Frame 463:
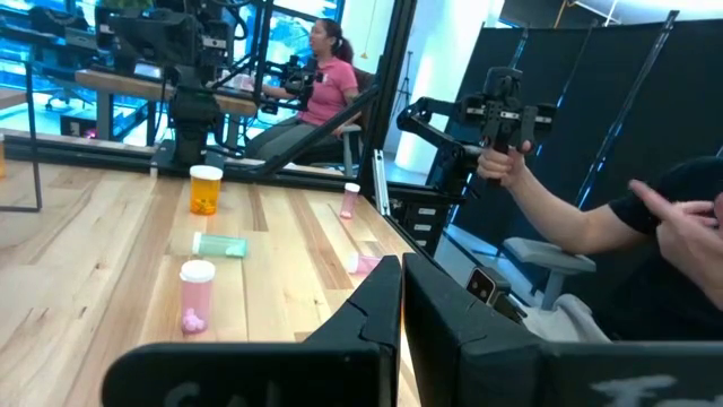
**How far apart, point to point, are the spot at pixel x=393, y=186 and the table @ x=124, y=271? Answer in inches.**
23.6 in.

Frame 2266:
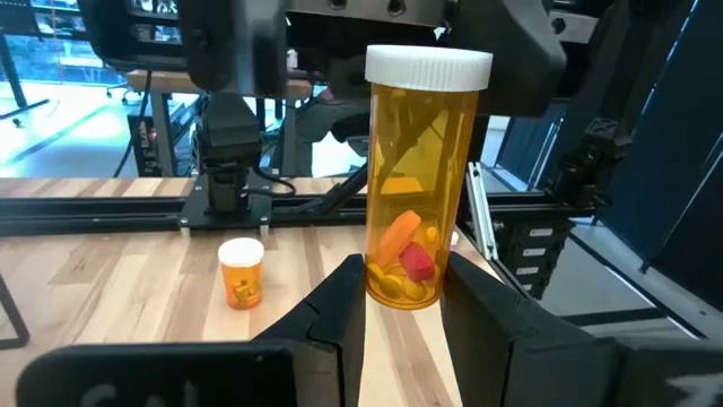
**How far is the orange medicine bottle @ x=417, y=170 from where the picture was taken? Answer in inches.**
3.2 in.

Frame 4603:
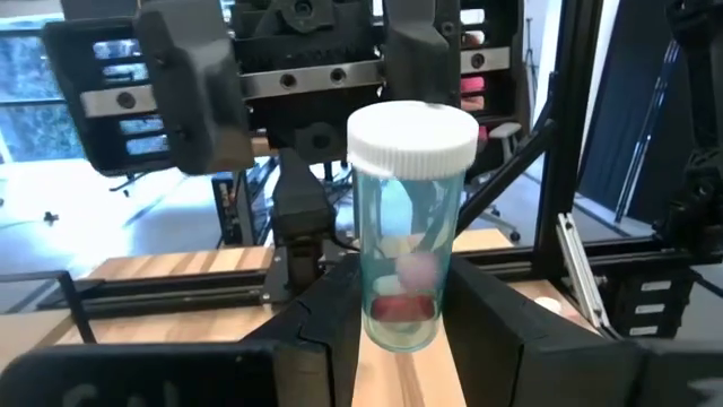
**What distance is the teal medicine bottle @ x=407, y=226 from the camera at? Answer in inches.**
3.2 in.

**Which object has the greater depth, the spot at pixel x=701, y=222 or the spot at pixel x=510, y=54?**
The spot at pixel x=701, y=222.

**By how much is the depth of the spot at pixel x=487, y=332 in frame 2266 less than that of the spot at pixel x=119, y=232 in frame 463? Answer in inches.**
15.3 in.

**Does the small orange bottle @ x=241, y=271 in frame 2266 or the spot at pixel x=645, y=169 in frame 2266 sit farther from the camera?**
The spot at pixel x=645, y=169 in frame 2266.

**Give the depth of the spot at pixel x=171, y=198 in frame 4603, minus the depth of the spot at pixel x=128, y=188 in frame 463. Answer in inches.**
108.8 in.

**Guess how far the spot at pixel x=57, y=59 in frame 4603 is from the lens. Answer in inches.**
5.0 in.

